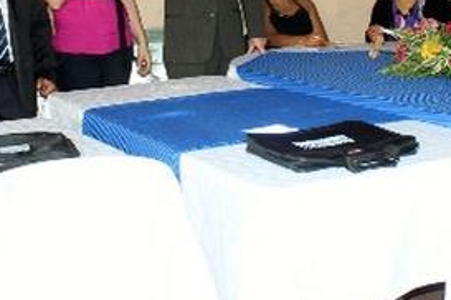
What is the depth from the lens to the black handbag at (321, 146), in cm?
212.6
